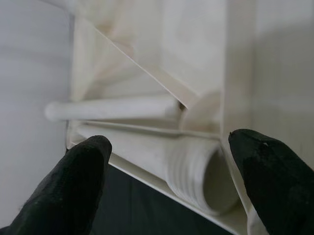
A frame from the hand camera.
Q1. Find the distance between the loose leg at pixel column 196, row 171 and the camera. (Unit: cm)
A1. Estimated at 11.5 cm.

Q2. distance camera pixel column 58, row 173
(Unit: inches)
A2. It's roughly 2.5 in from the lens.

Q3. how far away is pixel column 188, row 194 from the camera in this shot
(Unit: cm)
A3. It's 11.9 cm away.

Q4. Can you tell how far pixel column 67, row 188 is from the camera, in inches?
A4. Close to 2.4 in.

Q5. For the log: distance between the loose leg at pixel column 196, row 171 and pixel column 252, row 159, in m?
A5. Looks like 0.043 m.

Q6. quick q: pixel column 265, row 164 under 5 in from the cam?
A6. yes

